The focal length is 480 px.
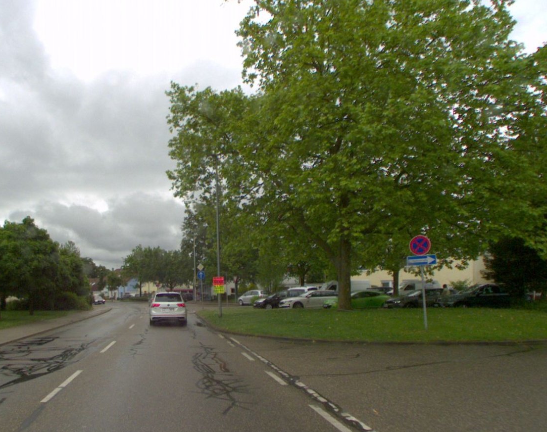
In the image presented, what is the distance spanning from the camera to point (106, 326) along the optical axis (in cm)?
2158

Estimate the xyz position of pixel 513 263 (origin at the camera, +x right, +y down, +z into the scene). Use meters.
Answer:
(9.83, 2.21, 23.48)

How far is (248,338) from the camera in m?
16.4

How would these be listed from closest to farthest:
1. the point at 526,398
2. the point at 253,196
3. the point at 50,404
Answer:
the point at 50,404 → the point at 526,398 → the point at 253,196

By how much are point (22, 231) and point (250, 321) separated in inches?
533

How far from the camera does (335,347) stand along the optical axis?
14078 millimetres

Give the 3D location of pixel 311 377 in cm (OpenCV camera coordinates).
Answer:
(63, 290, 883)

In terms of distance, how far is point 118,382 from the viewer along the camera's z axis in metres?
7.91

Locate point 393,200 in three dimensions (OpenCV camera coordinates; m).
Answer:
(3.54, -0.38, 16.76)

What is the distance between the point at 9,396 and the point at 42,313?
28.7 meters

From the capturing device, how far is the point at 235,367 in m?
9.79

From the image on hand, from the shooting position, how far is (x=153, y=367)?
9.46m

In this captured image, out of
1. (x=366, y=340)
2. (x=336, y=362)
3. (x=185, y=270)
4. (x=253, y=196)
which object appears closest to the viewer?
(x=336, y=362)

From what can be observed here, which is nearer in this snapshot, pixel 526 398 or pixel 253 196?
pixel 526 398

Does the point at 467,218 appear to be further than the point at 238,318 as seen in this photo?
No

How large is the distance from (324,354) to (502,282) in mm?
15090

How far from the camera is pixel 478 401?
7.17m

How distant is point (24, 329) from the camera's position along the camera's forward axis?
19.4 metres

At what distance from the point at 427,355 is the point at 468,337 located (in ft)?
11.6

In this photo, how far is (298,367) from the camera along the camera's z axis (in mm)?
9923

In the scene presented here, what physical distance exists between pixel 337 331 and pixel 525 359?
5415 millimetres

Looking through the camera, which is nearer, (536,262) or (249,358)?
(249,358)

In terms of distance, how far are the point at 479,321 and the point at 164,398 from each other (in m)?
13.3
